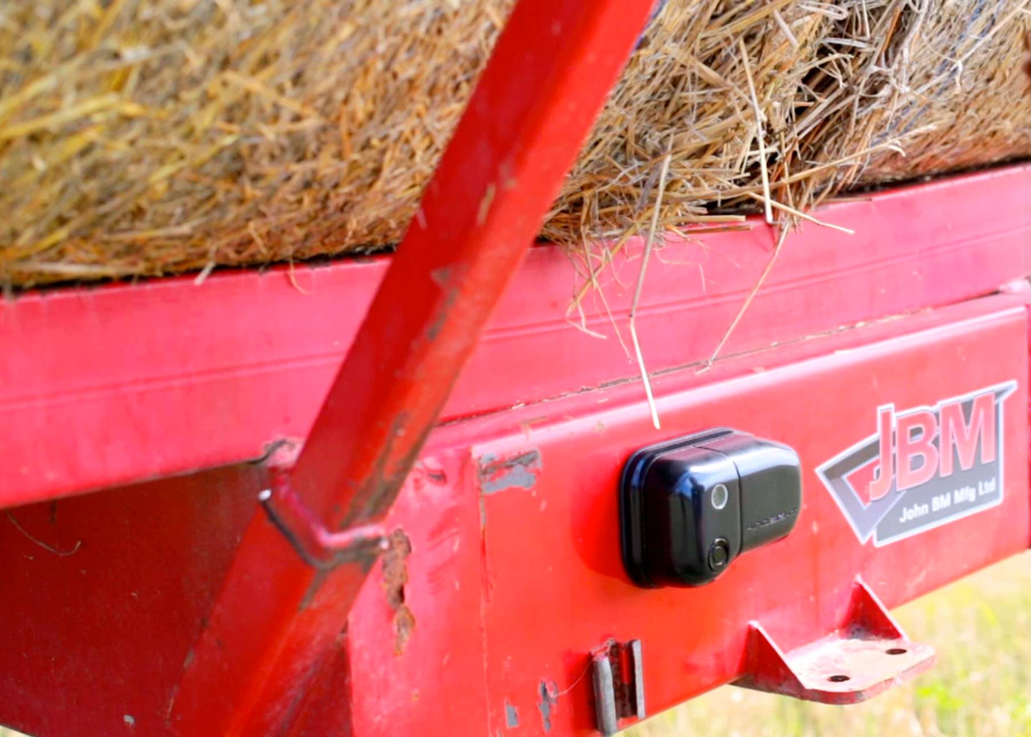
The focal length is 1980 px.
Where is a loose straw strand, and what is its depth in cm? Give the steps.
Position in the image: (641, 283)
Edge pixels: (655, 427), (671, 136)
Apparent size = sqrt((671 - 655)^2 + (427 - 136)^2) = 291 px
True size ≈ 16.7 cm
Depth = focal length * true size / apparent size = 1980 * 16.7 / 291 = 113.6 cm
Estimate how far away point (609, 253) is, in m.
1.177
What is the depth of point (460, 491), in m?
1.097
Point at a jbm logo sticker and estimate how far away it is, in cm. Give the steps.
Position in the image: (922, 466)
Edge pixels: (841, 509), (1014, 389)
Apparent size = sqrt((1014 - 841)^2 + (509 - 389)^2) = 211 px
True size ≈ 14.9 cm
Depth = focal length * true size / apparent size = 1980 * 14.9 / 211 = 139.8 cm
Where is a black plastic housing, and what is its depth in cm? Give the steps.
Position in the image: (702, 509)
Edge pixels: (622, 544), (797, 459)
Apparent size = sqrt((797 - 622)^2 + (544 - 459)^2) = 195 px
True size ≈ 11.6 cm
Depth = focal length * true size / apparent size = 1980 * 11.6 / 195 = 117.8 cm
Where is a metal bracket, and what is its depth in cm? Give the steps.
Position in the image: (838, 657)
Edge pixels: (735, 684), (931, 647)
Apparent size = sqrt((931 - 735)^2 + (684 - 647)^2) = 199 px
True size ≈ 13.0 cm
Depth = focal length * true size / apparent size = 1980 * 13.0 / 199 = 129.3 cm
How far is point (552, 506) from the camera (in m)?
1.142
